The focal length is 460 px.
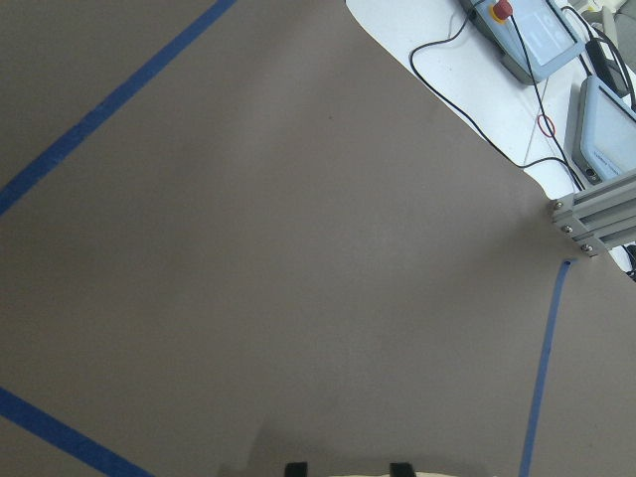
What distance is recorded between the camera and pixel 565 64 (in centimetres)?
78.2

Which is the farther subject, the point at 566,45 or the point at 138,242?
the point at 566,45

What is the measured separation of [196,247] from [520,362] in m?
0.29

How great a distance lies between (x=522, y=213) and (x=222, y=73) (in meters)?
0.31

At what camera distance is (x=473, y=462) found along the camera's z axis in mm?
336

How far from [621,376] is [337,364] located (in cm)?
32.9

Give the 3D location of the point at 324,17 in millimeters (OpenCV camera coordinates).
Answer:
(5, -199, 411)

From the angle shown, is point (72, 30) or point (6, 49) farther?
point (72, 30)

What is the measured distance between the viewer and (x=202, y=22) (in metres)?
0.34

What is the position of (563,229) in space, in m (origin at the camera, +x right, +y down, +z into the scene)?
(0.252, -0.013, 0.474)

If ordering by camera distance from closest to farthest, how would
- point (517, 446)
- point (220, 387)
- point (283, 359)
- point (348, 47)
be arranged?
point (220, 387) < point (283, 359) < point (517, 446) < point (348, 47)

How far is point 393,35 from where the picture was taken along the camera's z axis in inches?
24.80

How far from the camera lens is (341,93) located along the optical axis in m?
0.39

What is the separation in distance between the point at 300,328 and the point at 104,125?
0.577ft

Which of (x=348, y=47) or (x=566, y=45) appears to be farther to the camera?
(x=566, y=45)

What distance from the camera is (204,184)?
0.30 m

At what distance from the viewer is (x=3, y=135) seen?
25.2cm

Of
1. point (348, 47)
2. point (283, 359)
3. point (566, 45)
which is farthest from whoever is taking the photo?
point (566, 45)

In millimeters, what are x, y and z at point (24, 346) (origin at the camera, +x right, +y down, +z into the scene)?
(-145, 52, 227)

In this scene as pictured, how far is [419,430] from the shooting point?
1.057 feet

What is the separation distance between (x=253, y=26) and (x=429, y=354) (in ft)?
0.95

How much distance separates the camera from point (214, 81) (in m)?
0.33

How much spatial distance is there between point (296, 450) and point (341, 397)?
4.4 centimetres
